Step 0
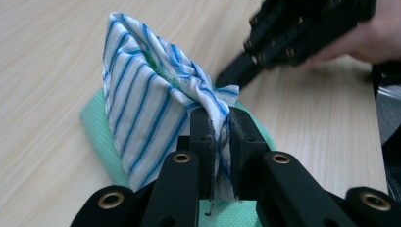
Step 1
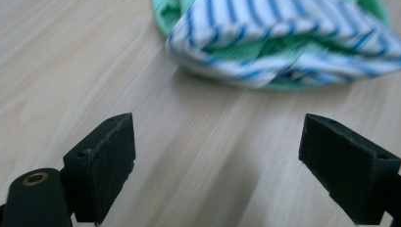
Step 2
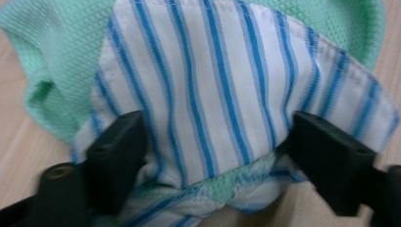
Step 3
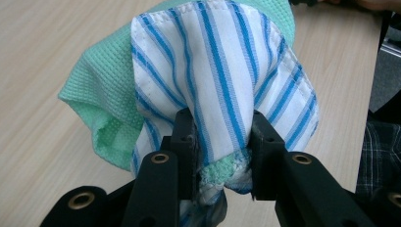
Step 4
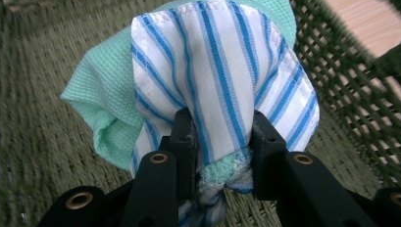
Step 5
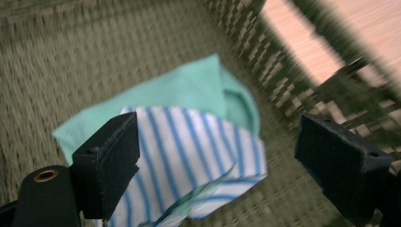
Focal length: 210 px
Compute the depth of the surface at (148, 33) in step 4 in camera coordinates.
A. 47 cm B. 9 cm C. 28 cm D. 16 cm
B

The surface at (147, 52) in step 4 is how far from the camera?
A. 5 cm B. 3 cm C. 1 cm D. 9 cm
D

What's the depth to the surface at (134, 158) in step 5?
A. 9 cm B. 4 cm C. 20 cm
A

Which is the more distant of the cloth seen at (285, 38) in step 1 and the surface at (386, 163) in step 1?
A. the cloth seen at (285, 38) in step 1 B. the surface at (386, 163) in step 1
A

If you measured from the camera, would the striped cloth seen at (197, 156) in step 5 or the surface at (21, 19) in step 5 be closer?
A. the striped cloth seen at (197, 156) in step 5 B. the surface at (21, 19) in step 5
A

